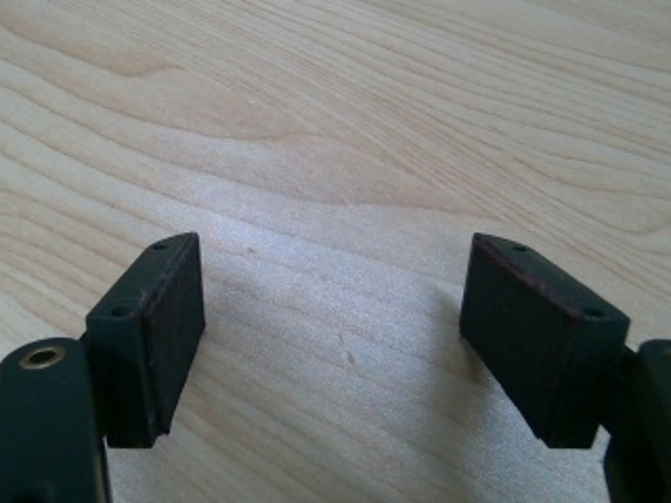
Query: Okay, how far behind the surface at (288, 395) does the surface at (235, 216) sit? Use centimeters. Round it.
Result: 2 cm
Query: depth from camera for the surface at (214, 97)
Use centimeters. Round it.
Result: 14 cm
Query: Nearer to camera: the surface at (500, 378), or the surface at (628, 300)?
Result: The surface at (500, 378)
